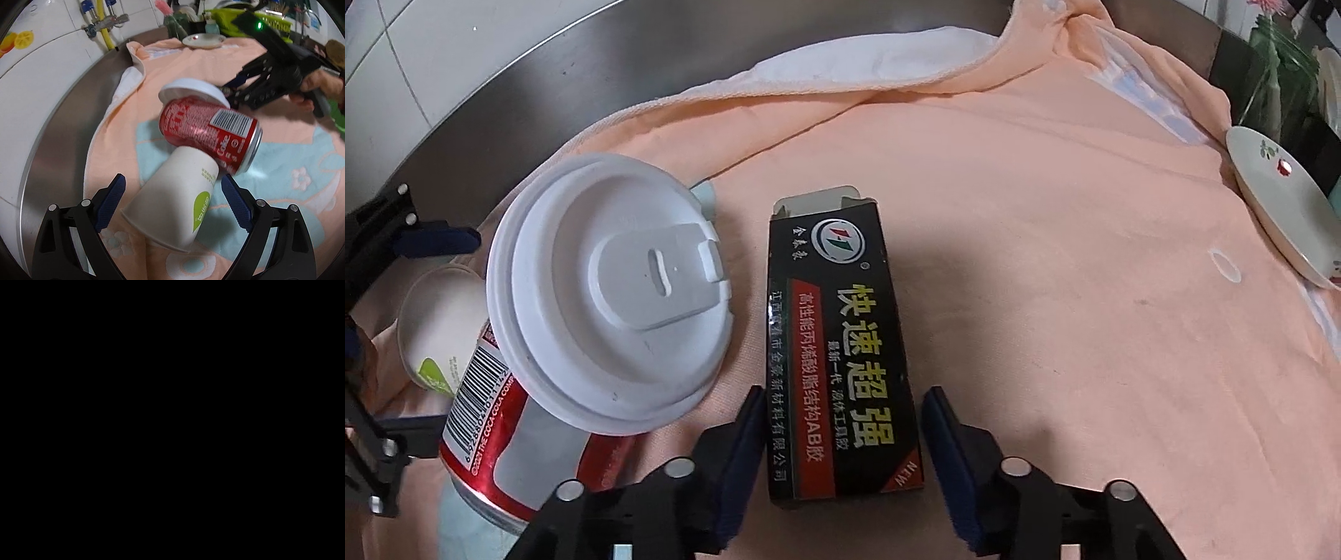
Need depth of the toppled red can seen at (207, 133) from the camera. 119 mm
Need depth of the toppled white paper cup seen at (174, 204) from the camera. 87 mm
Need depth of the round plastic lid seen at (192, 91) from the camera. 124 mm
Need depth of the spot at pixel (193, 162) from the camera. 111 mm
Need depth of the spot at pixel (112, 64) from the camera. 295 mm
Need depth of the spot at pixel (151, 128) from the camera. 222 mm
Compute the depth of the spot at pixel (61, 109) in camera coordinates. 132 mm
